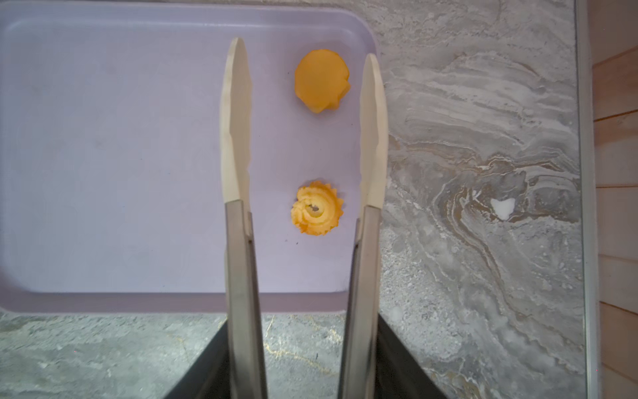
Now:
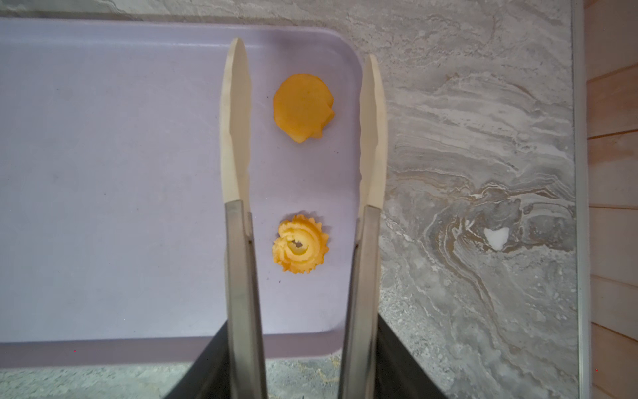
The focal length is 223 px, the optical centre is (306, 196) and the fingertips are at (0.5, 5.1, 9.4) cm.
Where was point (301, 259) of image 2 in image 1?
[317, 221]
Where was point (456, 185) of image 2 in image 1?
[463, 157]
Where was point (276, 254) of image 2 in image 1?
[295, 216]
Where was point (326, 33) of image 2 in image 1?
[343, 13]
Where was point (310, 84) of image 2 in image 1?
[328, 59]
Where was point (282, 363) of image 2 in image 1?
[298, 321]
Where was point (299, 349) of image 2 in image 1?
[313, 306]
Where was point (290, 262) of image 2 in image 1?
[308, 223]
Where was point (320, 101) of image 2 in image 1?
[337, 74]
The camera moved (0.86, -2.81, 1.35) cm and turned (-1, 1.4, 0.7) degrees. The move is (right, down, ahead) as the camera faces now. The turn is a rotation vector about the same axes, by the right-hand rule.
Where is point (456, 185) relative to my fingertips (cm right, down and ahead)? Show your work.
In image 1: (463, 157)
Lens distortion: small
Corrected for the turn = (463, 157) rotated by (1, -1.4, -0.7) degrees = (455, 152)
Parallax in y = 152 - 185 = -33 px
Pixels from centre = 152 - 196 = -44 px
Depth = (focal length * move down - pixels from centre * move ahead) / parallax = (223 * (-2.81) - (-44) * 1.35) / (-33) = (-626.63 - (-59.4)) / (-33) = -567.23 / (-33) = 17.2 cm
Right of the camera = (x - centre x) * depth / focal length = (456 - 306) * 17.2 / 223 = 11.6 cm
Down from the camera = (y - centre y) * depth / focal length = (185 - 196) * 17.2 / 223 = -0.8 cm
From the fingertips = (right, down, depth) - fingertips = (11.6, -0.8, 17.2) - (0.5, 5.1, 9.4) = (11.1, -5.9, 7.8) cm
Between the fingers? no
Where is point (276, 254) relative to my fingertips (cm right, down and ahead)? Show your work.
In image 1: (295, 216)
Lens distortion: small
Corrected for the turn = (295, 216) rotated by (1, -1.4, -0.7) degrees = (290, 212)
Parallax in y = 212 - 254 = -42 px
Pixels from centre = 212 - 196 = 16 px
Depth = (focal length * move down - pixels from centre * move ahead) / parallax = (223 * (-2.81) - 16 * 1.35) / (-42) = (-626.63 - 21.6) / (-42) = -648.23 / (-42) = 15.4 cm
Right of the camera ≈ -2.0 cm
Down from the camera ≈ 3.7 cm
From the fingertips = (right, down, depth) - fingertips = (-2.0, 3.7, 15.4) - (0.5, 5.1, 9.4) = (-2.5, -1.4, 6.0) cm
Between the fingers? no
